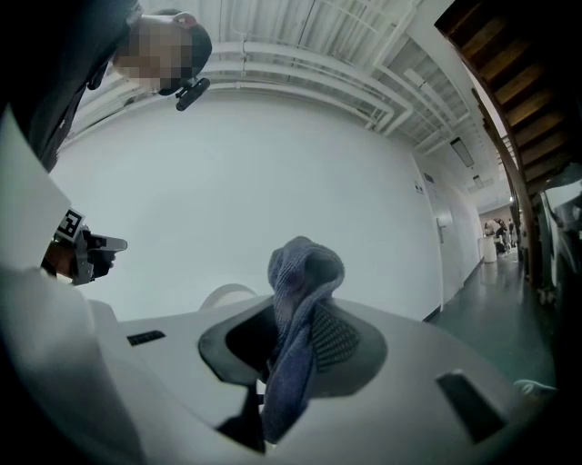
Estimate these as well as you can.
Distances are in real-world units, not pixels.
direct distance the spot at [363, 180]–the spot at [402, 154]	103cm
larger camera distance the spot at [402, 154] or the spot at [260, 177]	The spot at [402, 154]
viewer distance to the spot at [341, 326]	6cm
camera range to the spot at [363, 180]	98cm
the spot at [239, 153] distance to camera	77cm
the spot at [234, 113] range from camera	84cm
